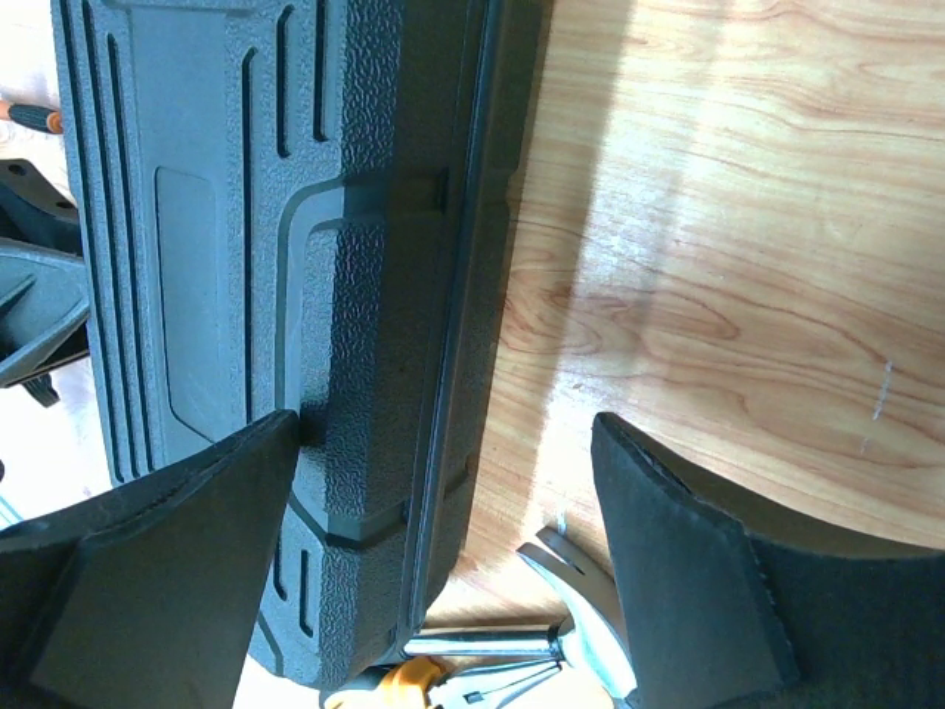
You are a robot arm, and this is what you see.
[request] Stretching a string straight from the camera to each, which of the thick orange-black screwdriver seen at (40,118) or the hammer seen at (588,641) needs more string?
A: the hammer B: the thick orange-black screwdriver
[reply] B
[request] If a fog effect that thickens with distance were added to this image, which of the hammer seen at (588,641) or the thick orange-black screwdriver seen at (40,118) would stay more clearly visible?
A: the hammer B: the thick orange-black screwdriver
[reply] A
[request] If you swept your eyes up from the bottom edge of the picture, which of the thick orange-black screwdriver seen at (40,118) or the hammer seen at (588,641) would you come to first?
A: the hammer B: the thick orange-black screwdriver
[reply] A
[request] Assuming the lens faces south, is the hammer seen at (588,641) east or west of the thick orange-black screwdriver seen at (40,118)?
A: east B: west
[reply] B
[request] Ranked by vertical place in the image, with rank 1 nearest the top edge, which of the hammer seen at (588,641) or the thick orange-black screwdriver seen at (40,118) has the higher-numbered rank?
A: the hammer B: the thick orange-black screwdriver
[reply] A
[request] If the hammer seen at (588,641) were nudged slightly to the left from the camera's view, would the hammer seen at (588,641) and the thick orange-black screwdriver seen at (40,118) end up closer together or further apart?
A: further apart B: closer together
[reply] B
